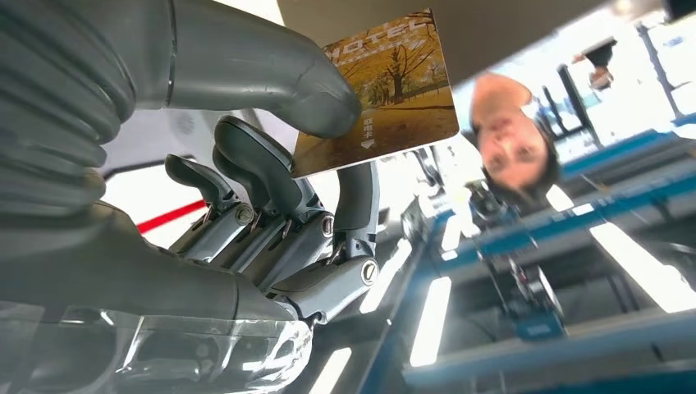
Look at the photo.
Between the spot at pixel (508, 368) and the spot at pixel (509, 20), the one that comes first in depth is the spot at pixel (509, 20).
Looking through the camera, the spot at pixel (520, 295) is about 7 feet away.
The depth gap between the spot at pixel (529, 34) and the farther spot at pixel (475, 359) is 7 feet.
